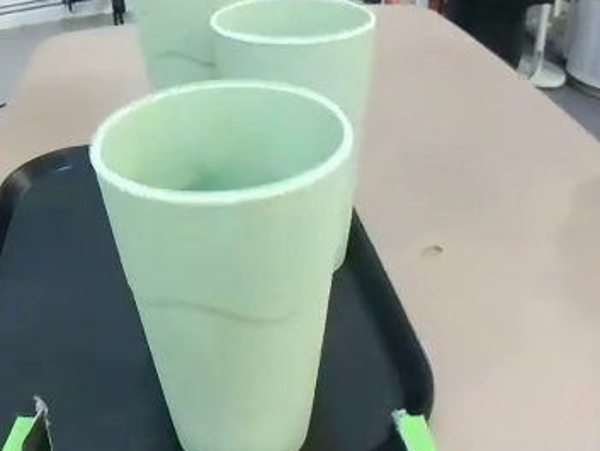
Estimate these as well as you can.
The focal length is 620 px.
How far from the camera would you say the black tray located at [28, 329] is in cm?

~33.8 centimeters

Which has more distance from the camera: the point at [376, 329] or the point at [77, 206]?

The point at [77, 206]

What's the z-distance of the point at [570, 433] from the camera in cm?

~29.1 centimeters

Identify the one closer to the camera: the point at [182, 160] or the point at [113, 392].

The point at [182, 160]

